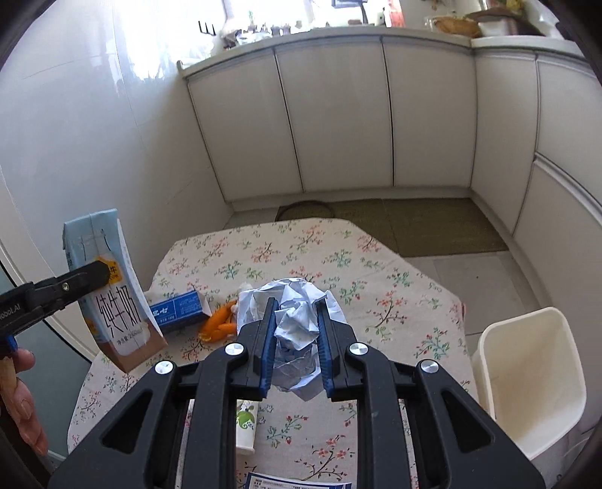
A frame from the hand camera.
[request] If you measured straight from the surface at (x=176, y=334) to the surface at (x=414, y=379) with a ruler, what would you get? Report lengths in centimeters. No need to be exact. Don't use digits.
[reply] Thirty-eight centimetres.
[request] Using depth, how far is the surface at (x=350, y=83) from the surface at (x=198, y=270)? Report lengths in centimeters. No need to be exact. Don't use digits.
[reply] Eighty-one centimetres.
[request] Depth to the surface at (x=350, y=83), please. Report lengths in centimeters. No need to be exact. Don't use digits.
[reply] Sixty-eight centimetres.
